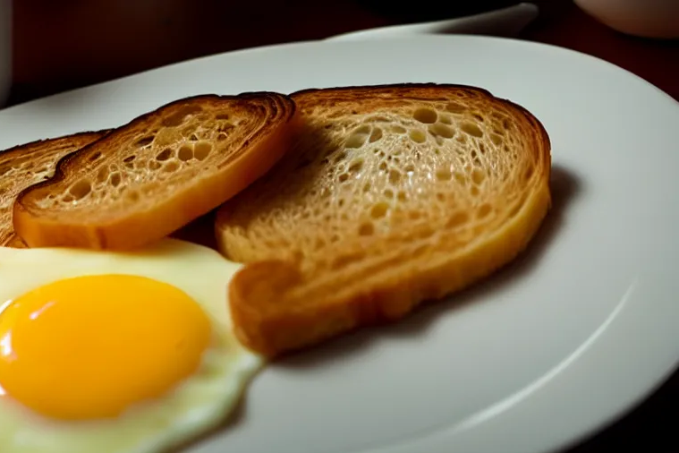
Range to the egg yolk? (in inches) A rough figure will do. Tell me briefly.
9 inches or so.
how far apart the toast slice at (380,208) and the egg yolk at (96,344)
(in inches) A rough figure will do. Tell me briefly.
Roughly 3 inches.
